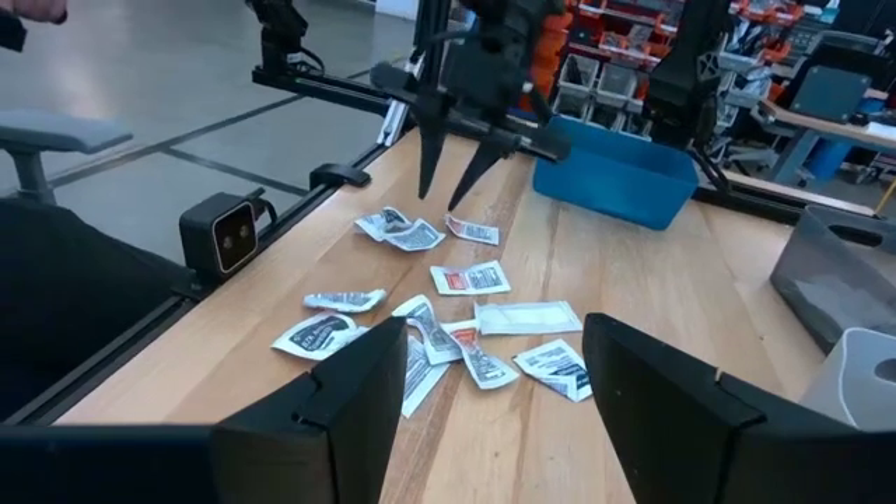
Prompt: Going to the white printed packet at [340, 301] after the small white packet at [478, 280], would the gripper head right or left?
Response: Left.

Prompt: If a sideways scanning beam hits the small white packet at [478, 280] after the white printed packet at [340, 301], is it travelling toward the left or right?
Response: Right.

